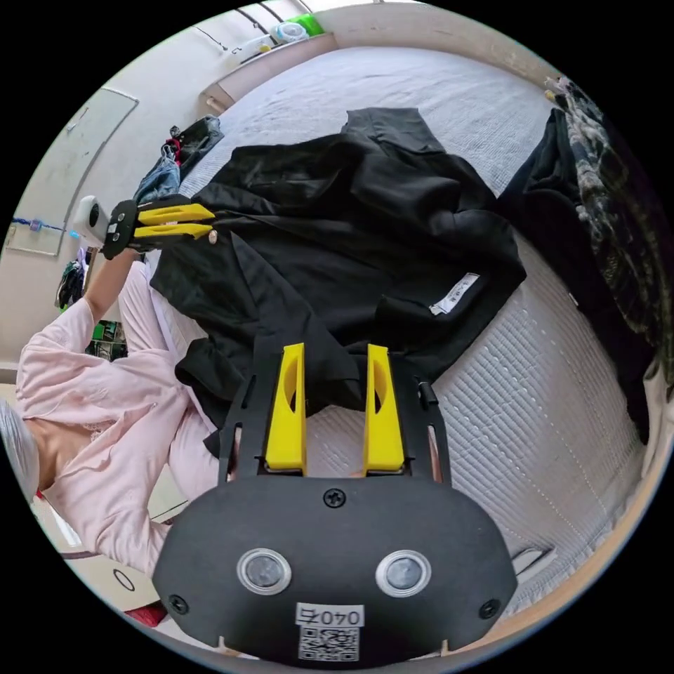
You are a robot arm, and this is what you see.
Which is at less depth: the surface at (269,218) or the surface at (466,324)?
The surface at (466,324)

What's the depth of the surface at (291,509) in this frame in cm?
4.1 centimeters

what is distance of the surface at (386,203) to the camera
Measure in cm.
16.5 centimeters

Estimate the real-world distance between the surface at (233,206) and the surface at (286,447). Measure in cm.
40.9 centimeters

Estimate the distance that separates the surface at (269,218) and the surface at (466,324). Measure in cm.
29.6 centimeters

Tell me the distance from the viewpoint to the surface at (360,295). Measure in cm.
21.5 centimeters

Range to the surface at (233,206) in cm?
28.5 centimeters

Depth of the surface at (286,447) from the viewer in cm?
6.3 centimeters

